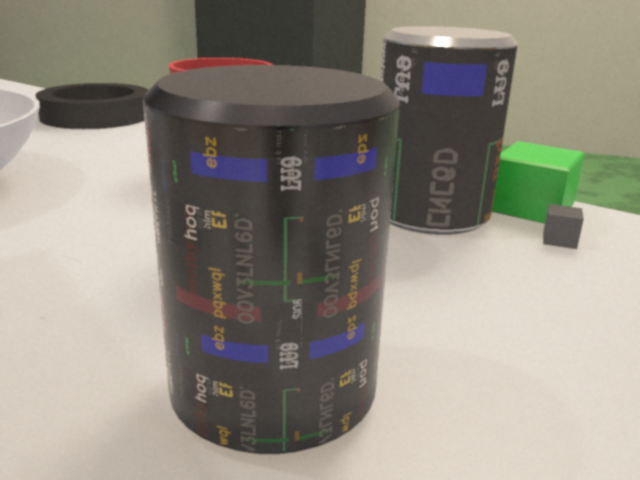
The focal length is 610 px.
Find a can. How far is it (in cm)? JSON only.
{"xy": [271, 248], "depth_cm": 15.9}
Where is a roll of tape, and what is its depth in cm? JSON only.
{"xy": [91, 110], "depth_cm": 54.9}
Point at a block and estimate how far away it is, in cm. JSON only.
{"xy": [536, 180], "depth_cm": 37.1}
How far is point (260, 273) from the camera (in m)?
0.162
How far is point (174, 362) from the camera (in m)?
0.191
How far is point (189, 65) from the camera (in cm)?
44.1
